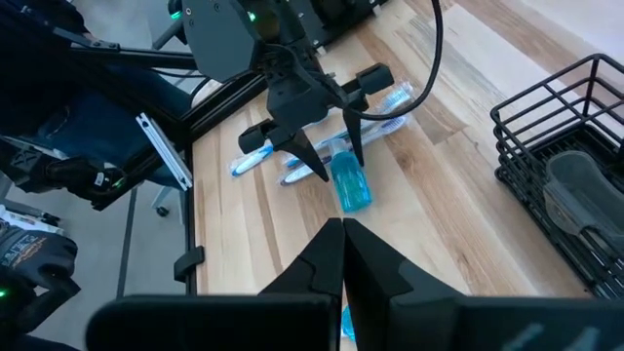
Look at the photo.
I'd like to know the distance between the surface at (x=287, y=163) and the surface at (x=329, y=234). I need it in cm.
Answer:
36.4cm
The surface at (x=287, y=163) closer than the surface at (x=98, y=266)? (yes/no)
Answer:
yes
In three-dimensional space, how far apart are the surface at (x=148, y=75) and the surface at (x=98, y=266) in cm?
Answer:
207.9cm
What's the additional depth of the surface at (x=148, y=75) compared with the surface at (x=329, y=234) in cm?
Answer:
49.4cm
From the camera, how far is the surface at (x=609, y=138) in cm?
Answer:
26.4cm
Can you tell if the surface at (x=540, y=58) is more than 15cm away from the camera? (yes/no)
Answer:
yes
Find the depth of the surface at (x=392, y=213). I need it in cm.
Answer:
33.9cm
